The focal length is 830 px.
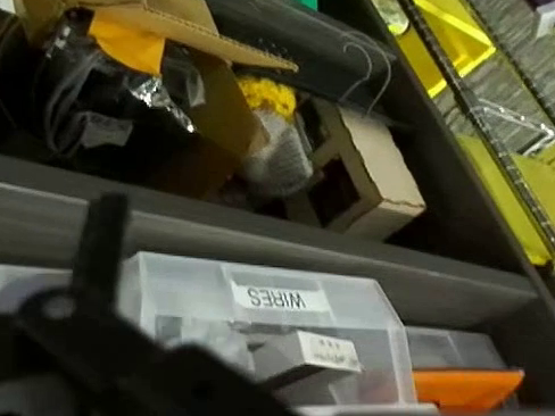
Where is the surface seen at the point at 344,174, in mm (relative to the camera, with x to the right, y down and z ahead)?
(86, -45, 1103)

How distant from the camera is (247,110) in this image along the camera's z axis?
35.06 inches

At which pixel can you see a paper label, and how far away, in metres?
(281, 298), 0.685 metres

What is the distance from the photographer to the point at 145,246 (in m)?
0.618

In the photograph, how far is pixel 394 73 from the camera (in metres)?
1.222

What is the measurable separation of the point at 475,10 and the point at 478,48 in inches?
3.64

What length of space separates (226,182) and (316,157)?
0.175 m

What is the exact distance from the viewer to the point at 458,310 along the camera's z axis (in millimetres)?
975

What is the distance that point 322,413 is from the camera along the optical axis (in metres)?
0.629

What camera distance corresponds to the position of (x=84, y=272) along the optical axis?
0.410ft

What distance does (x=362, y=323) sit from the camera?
2.446 ft

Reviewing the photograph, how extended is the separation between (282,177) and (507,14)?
4.504 ft

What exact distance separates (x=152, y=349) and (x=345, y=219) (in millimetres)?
992

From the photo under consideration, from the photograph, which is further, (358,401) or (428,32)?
(428,32)

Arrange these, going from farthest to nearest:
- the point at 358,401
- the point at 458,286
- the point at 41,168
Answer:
the point at 458,286 → the point at 358,401 → the point at 41,168

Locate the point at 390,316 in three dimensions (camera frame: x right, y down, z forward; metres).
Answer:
(0.101, 0.097, 0.773)

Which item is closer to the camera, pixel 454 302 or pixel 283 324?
pixel 283 324

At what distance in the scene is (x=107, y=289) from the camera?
126 mm
